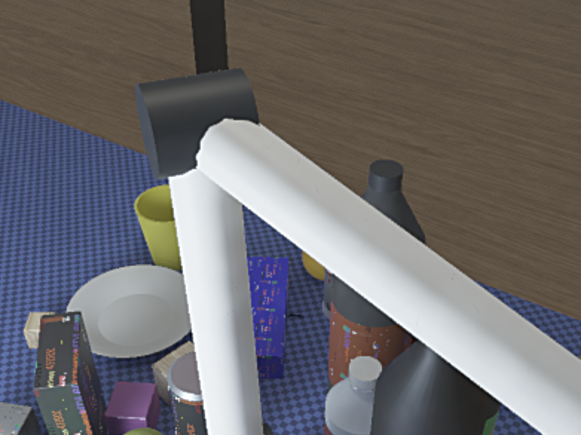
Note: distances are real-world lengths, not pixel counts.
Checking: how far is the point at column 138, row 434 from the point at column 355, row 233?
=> about 45.7 centimetres
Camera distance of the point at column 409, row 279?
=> about 38.0 centimetres
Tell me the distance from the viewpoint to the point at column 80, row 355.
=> about 71.3 centimetres
